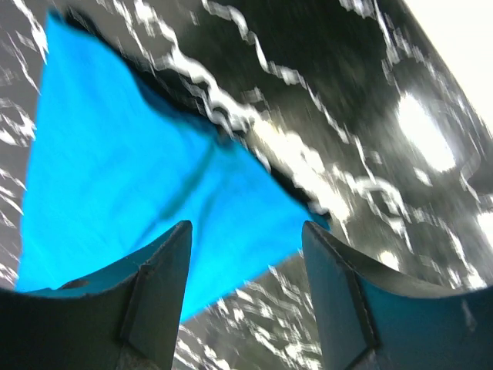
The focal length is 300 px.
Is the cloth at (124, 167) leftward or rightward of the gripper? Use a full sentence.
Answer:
The lateral correction needed for the cloth is to the left.
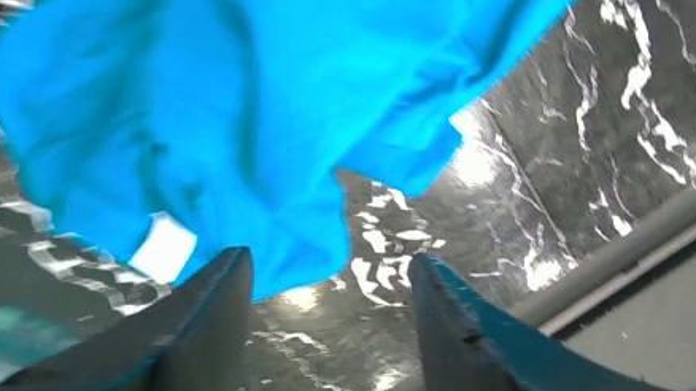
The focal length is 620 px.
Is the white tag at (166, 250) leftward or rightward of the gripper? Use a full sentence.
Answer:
The lateral correction needed for the white tag at (166, 250) is to the left.
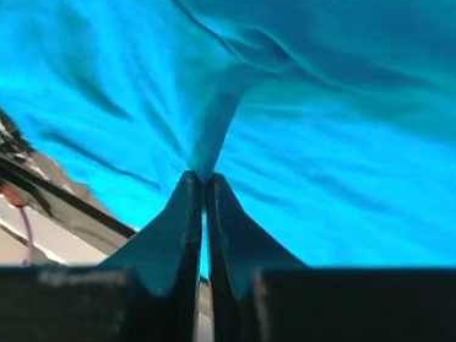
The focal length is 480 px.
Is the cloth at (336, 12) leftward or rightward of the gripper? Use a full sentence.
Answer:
The lateral correction needed for the cloth at (336, 12) is to the right.
